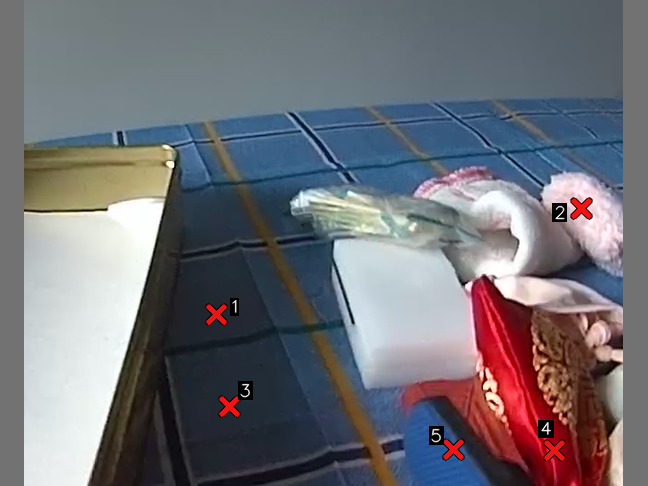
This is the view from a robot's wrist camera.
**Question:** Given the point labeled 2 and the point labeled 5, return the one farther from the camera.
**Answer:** the point labeled 2

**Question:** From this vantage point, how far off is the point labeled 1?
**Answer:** approx. 276 mm

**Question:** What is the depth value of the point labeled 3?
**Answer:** approx. 228 mm

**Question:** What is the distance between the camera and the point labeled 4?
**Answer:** approx. 177 mm

